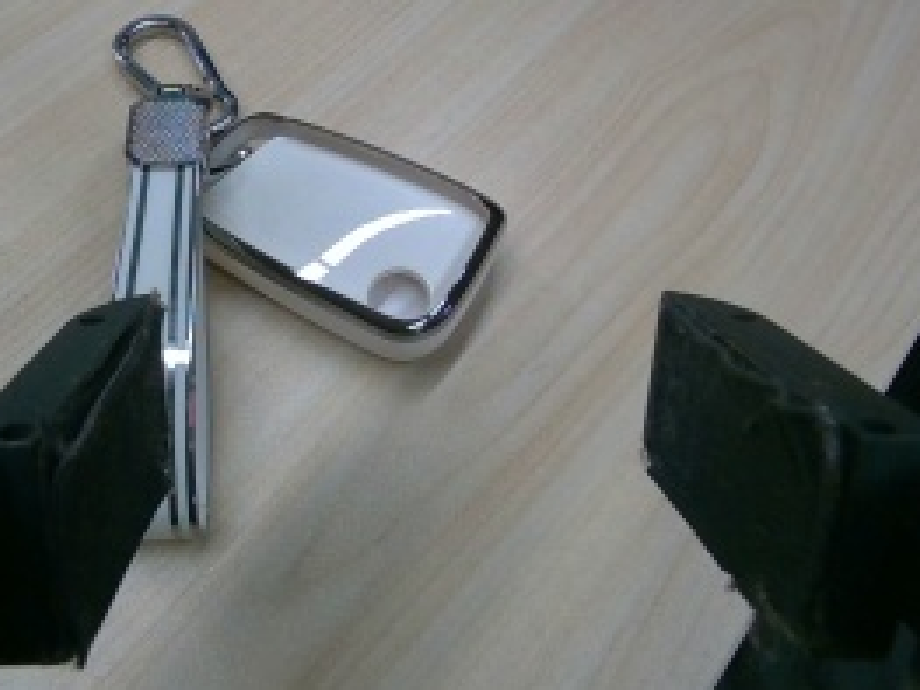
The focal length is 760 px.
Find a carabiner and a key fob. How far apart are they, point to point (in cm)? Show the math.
Carabiner: at (145, 26), depth ≈ 20.1 cm
Key fob: at (348, 229), depth ≈ 15.9 cm
Gap across the image ≈ 7.9 cm
Depth gap = 20.1 - 15.9 = 4.2 cm
Distance = √(gap across the image² + depth gap²) = √(7.9² + 4.2²) = 8.9 cm
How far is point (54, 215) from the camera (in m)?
0.174
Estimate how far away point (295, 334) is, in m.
0.162
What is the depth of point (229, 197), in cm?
16.4
